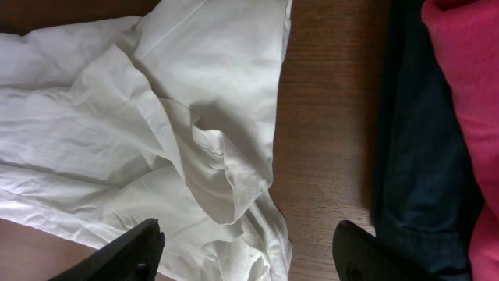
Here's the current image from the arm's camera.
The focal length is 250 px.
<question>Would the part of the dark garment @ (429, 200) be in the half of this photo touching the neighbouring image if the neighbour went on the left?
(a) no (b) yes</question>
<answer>a</answer>
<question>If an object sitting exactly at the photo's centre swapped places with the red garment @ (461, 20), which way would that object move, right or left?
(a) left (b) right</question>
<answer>b</answer>
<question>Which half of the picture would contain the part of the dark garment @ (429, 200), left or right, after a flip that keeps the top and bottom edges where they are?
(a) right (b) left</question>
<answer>b</answer>
